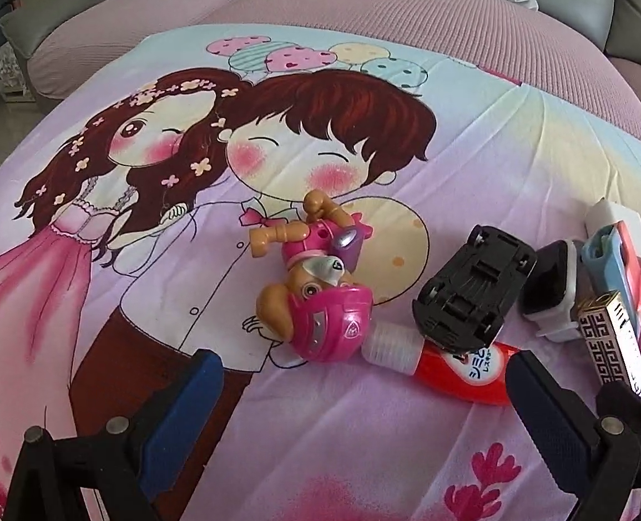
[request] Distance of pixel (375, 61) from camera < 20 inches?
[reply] Yes.
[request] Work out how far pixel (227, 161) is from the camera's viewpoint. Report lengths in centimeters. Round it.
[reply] Depth: 20 centimeters.
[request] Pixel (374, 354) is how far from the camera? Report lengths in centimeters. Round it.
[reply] I'd estimate 13 centimeters.
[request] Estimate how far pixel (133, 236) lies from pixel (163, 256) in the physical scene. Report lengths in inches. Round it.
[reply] Straight line: 1 inch.
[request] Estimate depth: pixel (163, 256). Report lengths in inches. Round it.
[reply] It's roughly 7 inches from the lens.
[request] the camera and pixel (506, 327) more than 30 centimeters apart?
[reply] No.
